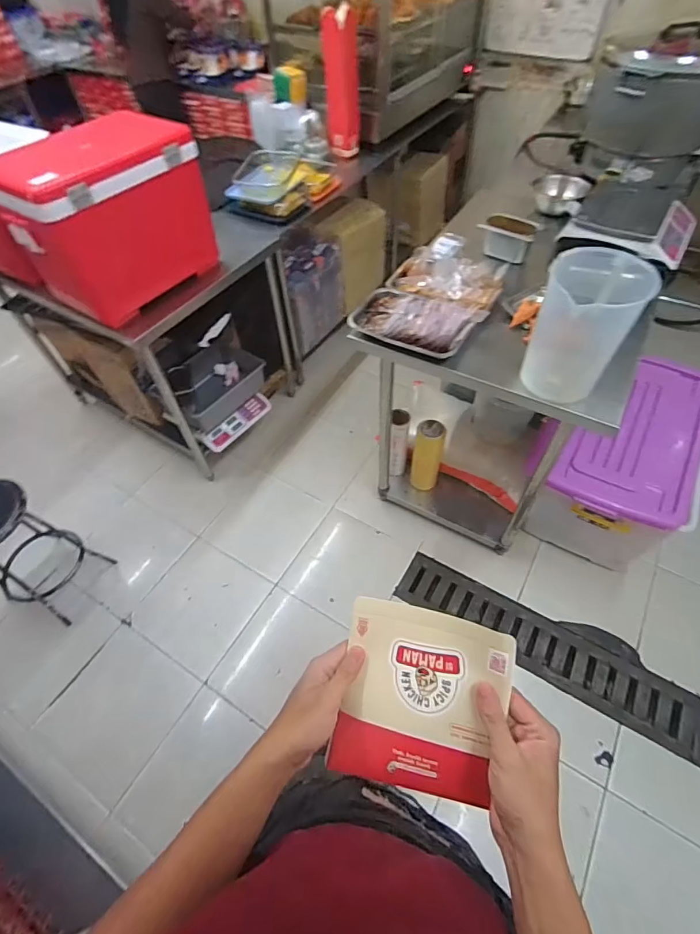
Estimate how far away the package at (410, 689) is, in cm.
45.2
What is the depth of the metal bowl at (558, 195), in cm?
150.5
